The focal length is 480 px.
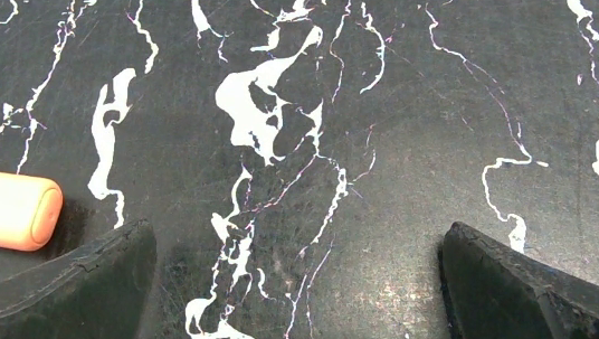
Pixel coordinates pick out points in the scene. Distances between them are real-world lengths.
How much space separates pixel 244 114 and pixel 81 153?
6.0cm

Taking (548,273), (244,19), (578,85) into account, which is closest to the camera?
(548,273)

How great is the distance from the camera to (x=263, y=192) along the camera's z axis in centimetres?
16.4

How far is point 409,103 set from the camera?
0.563 feet

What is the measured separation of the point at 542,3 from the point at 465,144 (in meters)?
0.07

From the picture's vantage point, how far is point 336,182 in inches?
6.41

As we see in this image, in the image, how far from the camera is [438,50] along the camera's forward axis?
0.18 m

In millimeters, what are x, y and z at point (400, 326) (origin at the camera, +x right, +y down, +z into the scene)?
(31, 47, 144)

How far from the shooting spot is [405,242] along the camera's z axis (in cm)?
15.4

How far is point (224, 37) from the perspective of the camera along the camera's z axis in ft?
0.62

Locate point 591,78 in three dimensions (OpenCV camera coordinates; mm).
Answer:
(104, -32, 169)

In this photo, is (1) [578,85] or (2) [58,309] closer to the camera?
(2) [58,309]

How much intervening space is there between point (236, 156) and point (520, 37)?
0.372 ft

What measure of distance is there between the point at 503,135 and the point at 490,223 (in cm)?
3.2

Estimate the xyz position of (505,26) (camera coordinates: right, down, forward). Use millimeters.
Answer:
(78, -54, 180)

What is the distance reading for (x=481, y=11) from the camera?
183mm

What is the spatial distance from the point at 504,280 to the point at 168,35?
0.15 metres

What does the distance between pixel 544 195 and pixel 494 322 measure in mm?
64

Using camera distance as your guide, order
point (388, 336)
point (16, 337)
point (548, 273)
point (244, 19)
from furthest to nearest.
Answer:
point (244, 19) > point (388, 336) > point (548, 273) > point (16, 337)

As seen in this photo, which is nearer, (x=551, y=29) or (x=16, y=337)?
(x=16, y=337)

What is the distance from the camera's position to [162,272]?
0.514 ft

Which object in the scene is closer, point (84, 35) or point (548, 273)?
point (548, 273)

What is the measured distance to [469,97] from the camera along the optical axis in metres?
0.17
